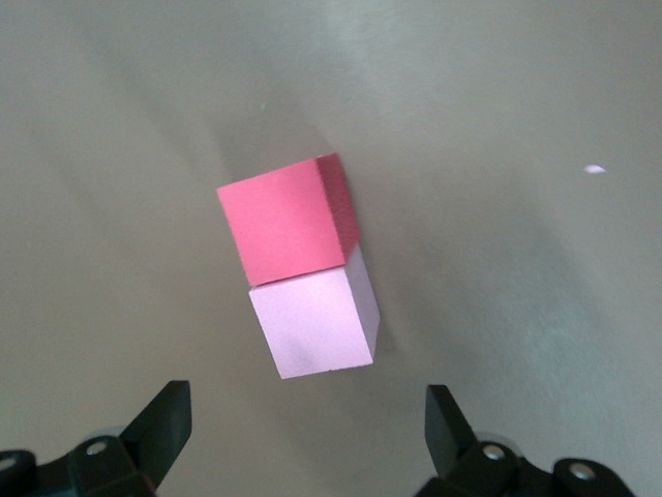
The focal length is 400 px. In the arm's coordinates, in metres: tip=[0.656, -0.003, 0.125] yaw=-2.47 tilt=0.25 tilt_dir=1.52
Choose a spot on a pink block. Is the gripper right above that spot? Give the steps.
Pink block: at (316, 321)
Where the gripper would land: (336, 328)
Offset right in the image: about -0.011 m
Offset up in the image: about 0.004 m
Image right, in the arm's axes = (cos(yaw), sin(yaw)) = (cos(-2.47), sin(-2.47)) = (-0.783, -0.622)
Image up, in the arm's axes = (-sin(yaw), cos(yaw)) = (0.622, -0.783)
Move = offset right * image right + offset up * image up = -0.011 * (-0.783, -0.622) + 0.004 * (0.622, -0.783) = (0.011, 0.004) m
New position = tip + move = (0.656, -0.003) + (0.011, 0.004) = (0.667, 0.001) m
Distance to move = sqrt(0.011^2 + 0.004^2) = 0.012 m
Lined up (within 0.02 m)? 0.012 < 0.02, so yes
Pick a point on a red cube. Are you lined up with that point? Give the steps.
Red cube: at (281, 220)
Where the gripper would land: (336, 328)
Offset right in the image: about -0.028 m
Offset up in the image: about 0.062 m
Image right, in the arm's axes = (cos(yaw), sin(yaw)) = (cos(-2.47), sin(-2.47)) = (-0.783, -0.622)
Image up, in the arm's axes = (-sin(yaw), cos(yaw)) = (0.622, -0.783)
Move = offset right * image right + offset up * image up = -0.028 * (-0.783, -0.622) + 0.062 * (0.622, -0.783) = (0.060, -0.031) m
New position = tip + move = (0.656, -0.003) + (0.060, -0.031) = (0.716, -0.034) m
Distance to move = sqrt(0.060^2 + (-0.031)^2) = 0.068 m
Lined up (within 0.02 m)? 0.068 >= 0.02, so no
